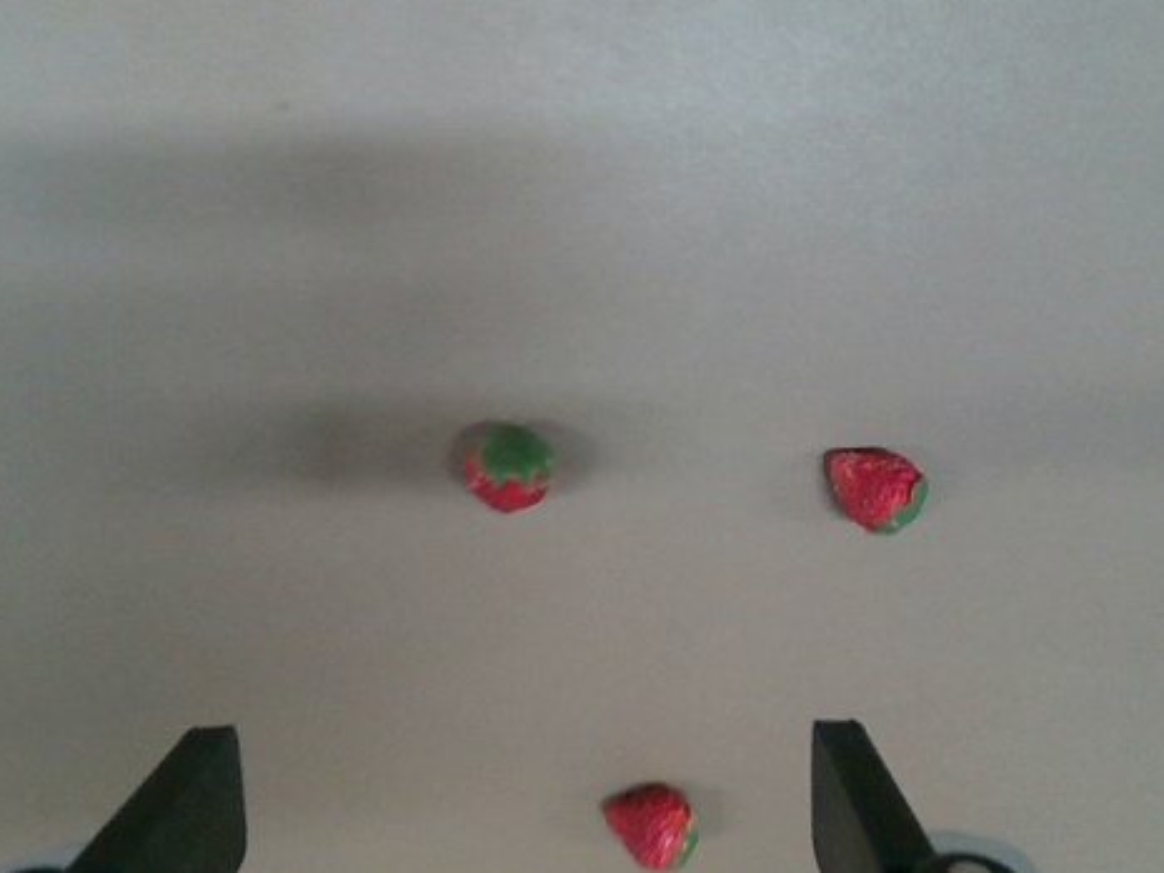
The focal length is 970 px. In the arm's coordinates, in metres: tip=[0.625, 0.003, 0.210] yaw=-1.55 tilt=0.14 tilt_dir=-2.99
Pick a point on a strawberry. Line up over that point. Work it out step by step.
Strawberry: pixel (654, 821)
Where the gripper would land: (546, 405)
Offset right in the picture: about 0.040 m
Offset up in the picture: about -0.176 m
Picture right, in the arm's axes = (cos(yaw), sin(yaw)) = (cos(-1.55), sin(-1.55)) = (0.021, -1.000)
Picture up, in the arm's axes = (-sin(yaw), cos(yaw)) = (1.000, 0.021)
Move = offset right * picture right + offset up * picture up = 0.040 * (0.021, -1.000) + (-0.176) * (1.000, 0.021) = (-0.175, -0.044) m
Goal = tip + move = (0.625, 0.003) + (-0.175, -0.044) = (0.450, -0.041) m
Length of the move = sqrt((-0.175)^2 + (-0.044)^2) = 0.180 m
Already lined up (within 0.02 m)? 0.180 >= 0.02, so no
